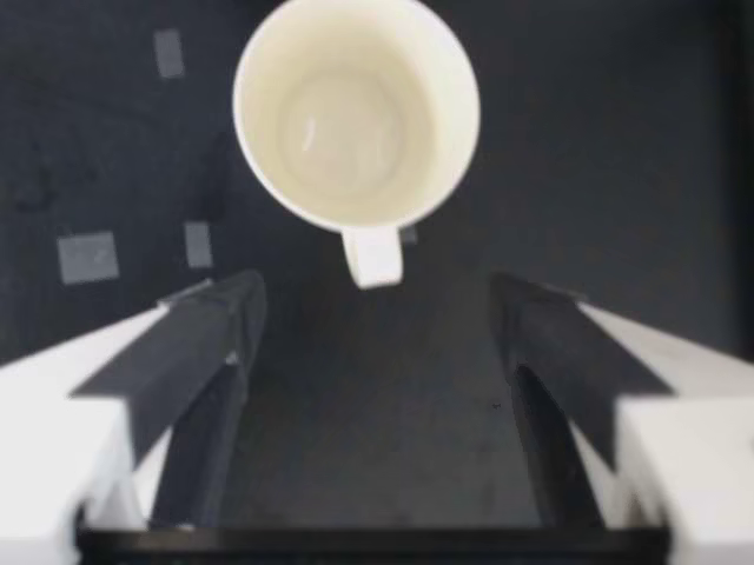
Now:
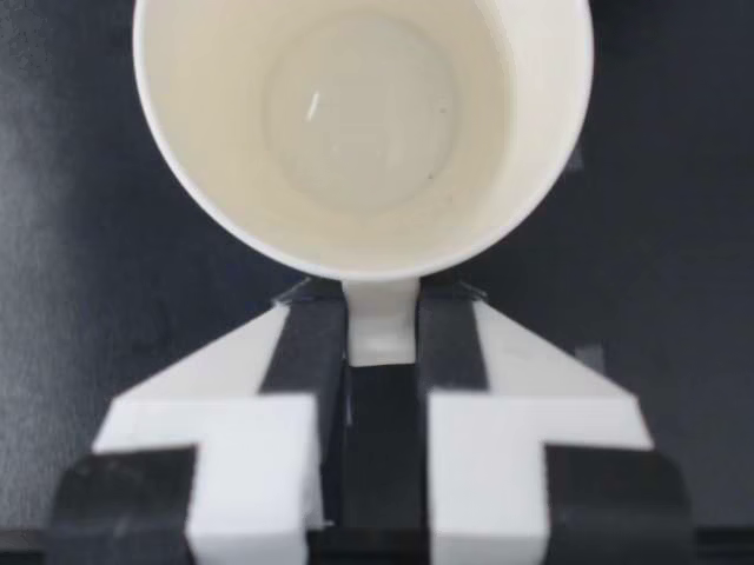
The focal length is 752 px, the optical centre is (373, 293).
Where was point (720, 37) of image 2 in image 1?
out of view
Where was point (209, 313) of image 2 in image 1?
[83, 172]
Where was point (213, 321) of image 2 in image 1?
[88, 179]
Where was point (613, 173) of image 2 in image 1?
hidden
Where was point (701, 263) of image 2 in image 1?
[486, 127]
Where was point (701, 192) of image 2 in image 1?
[486, 71]
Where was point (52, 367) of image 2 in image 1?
out of view
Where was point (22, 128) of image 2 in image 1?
out of view
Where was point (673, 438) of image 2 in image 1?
[466, 266]
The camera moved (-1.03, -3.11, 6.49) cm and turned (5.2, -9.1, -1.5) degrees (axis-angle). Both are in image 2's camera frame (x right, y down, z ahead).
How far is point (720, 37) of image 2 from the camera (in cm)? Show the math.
Match in image 1: out of view, so can't triangulate
Depth ≈ 26.2 cm
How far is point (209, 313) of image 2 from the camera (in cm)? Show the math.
Match in image 1: (83, 172)
Lens distortion: small
Without the rotation = (83, 172) rotated by (-5.2, 9.1, 1.5) degrees = (218, 240)
Disparity in y = 240 − 313 = -73 px
Pixels from centre = 240 − 293 = -53 px
Depth = (focal length × move down − pixels from centre × move ahead) ÷ disparity = (752 × (-3.11) − (-53) × 6.49) ÷ (-73) = (-2338.72 − (-343.97)) ÷ (-73) = -1994.75 ÷ (-73) = 27.3 cm
